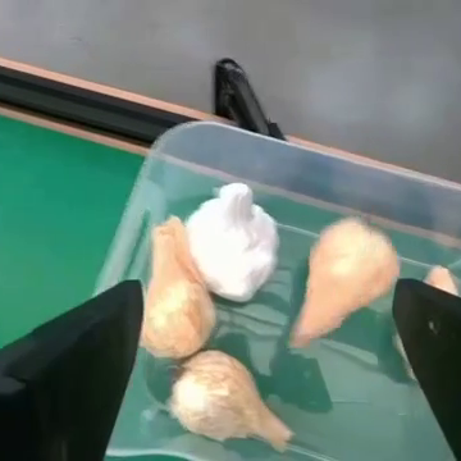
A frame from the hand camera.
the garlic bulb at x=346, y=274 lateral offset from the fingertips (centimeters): right: 4.8
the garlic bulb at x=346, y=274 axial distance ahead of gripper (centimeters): 8.4
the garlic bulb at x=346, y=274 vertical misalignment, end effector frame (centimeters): down: 3.5
